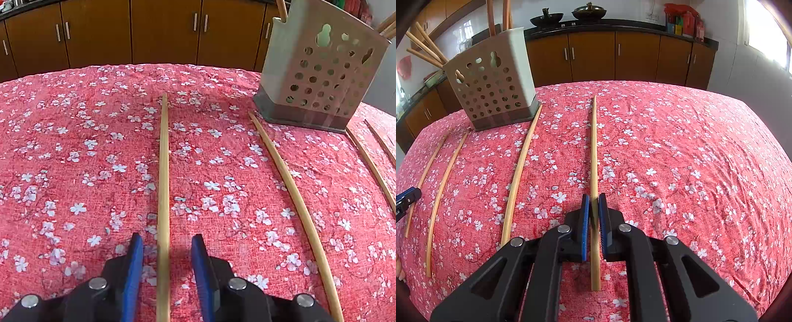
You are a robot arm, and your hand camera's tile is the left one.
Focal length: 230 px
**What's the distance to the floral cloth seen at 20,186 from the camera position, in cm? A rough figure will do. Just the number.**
13

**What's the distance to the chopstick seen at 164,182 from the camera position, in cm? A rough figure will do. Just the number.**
15

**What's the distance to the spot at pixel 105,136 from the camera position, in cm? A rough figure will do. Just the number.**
18

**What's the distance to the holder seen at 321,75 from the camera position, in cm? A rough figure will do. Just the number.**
19

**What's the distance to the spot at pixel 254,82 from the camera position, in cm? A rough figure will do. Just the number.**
30

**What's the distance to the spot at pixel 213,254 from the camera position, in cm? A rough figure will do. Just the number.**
12

